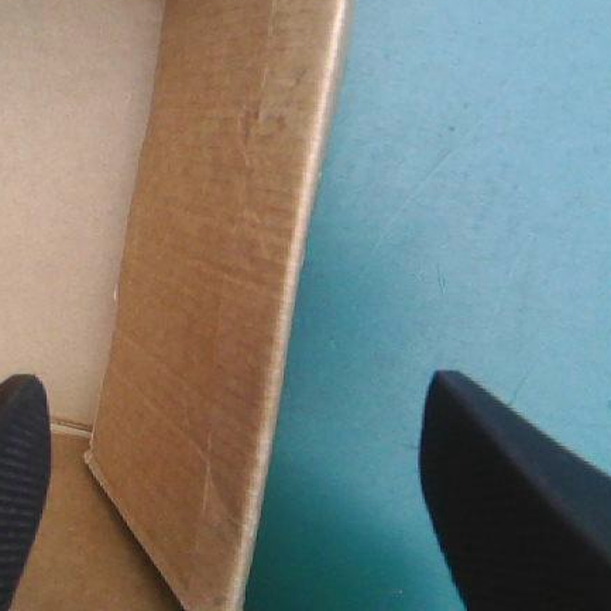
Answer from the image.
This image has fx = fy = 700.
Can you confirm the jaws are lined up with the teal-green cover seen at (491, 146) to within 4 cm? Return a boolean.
false

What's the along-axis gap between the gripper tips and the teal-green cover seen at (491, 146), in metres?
Roughly 0.148 m.

